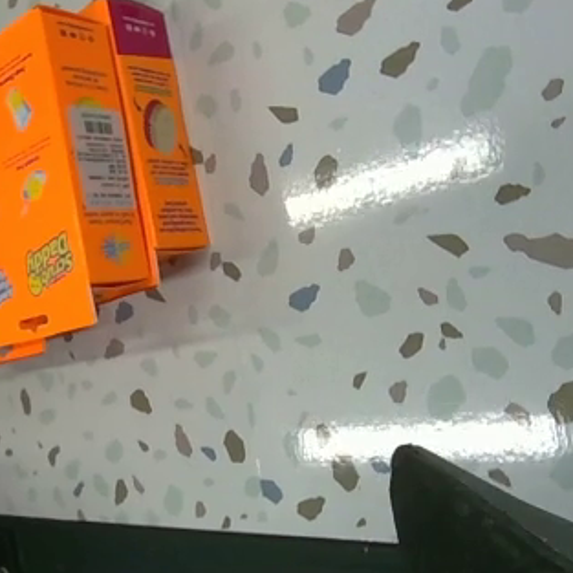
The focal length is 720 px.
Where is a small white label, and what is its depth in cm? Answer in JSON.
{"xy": [97, 140], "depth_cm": 34.7}
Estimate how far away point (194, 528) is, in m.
0.44
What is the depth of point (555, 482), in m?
0.29
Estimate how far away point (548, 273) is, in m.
0.28
